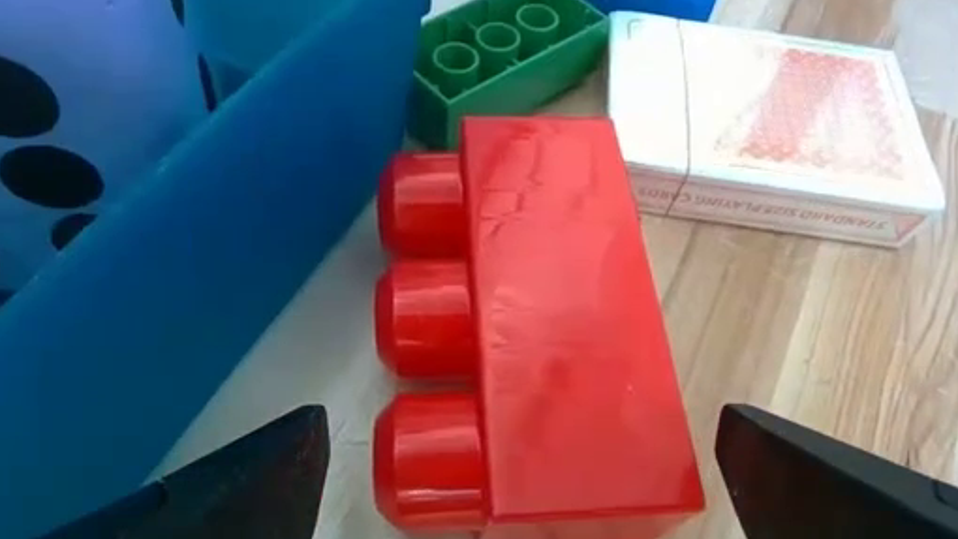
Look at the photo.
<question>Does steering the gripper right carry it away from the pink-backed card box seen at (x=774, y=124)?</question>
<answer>nope</answer>
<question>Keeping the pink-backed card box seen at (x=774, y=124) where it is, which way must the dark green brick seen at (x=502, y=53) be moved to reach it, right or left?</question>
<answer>right</answer>
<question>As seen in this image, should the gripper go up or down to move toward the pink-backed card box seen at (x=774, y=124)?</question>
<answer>up</answer>
